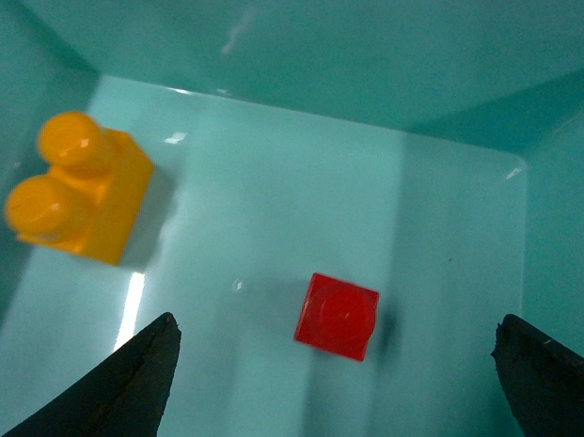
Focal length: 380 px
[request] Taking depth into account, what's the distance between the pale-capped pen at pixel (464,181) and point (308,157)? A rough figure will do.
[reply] not in this picture
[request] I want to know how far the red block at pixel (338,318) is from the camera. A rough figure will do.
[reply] approximately 140 millimeters
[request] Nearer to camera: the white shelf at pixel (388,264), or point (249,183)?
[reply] can't see any white shelf
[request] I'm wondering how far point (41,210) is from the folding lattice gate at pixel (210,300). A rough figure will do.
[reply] can't see any folding lattice gate
